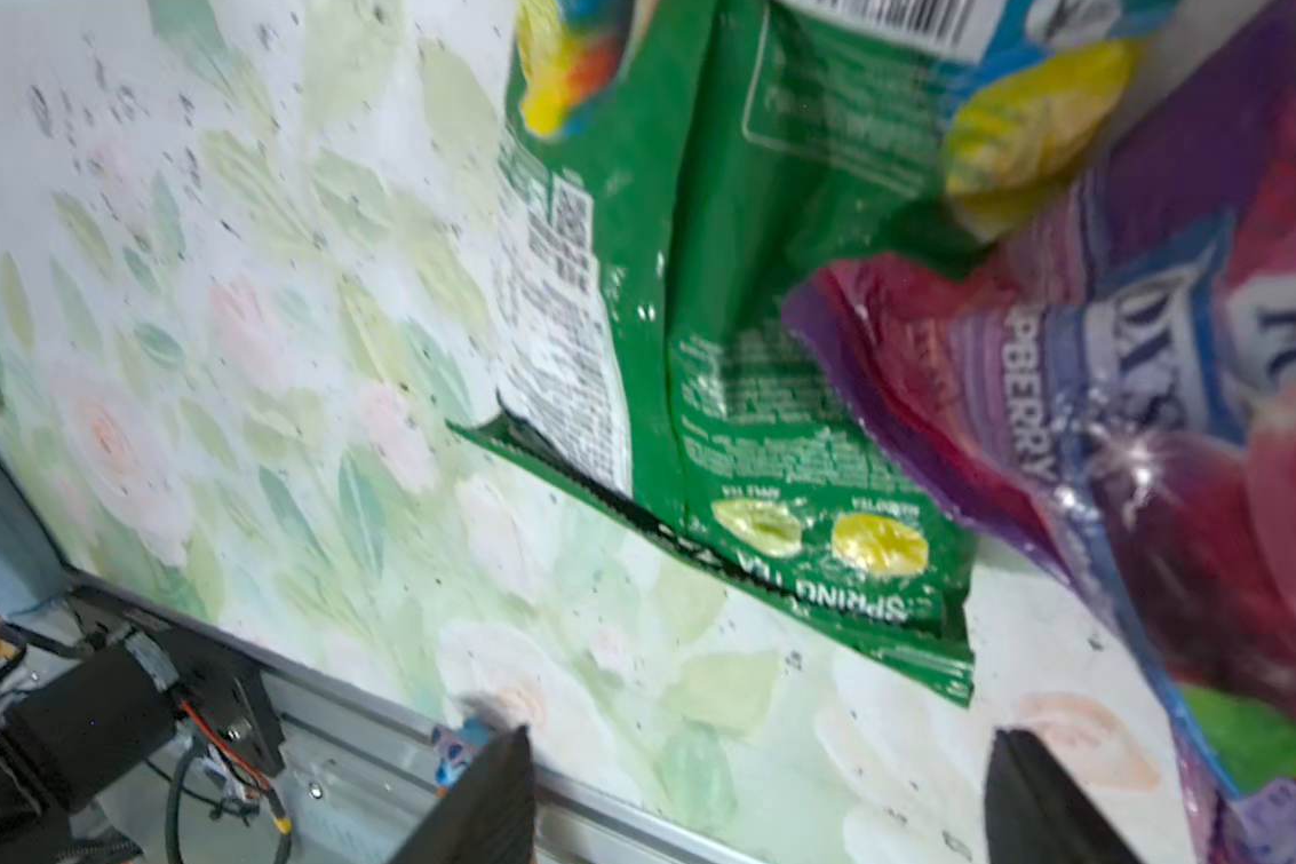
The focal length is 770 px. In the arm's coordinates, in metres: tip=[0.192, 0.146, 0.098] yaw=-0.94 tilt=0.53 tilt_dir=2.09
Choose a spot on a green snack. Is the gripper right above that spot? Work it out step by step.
Green snack: at (752, 276)
Spot straight below the gripper: (903, 522)
Error right in the picture ≈ -0.025 m
Error up in the picture ≈ 0.042 m
Picture right, in the arm's axes = (cos(yaw), sin(yaw)) = (cos(-0.94), sin(-0.94)) = (0.590, -0.808)
Picture up, in the arm's axes = (-sin(yaw), cos(yaw)) = (0.808, 0.590)
Move = error right * picture right + error up * picture up = -0.025 * (0.590, -0.808) + 0.042 * (0.808, 0.590) = (0.019, 0.045) m
New position = tip + move = (0.192, 0.146) + (0.019, 0.045) = (0.211, 0.191) m
Length of the move = sqrt(0.019^2 + 0.045^2) = 0.049 m
Lined up (within 0.02 m)? 0.049 >= 0.02, so no
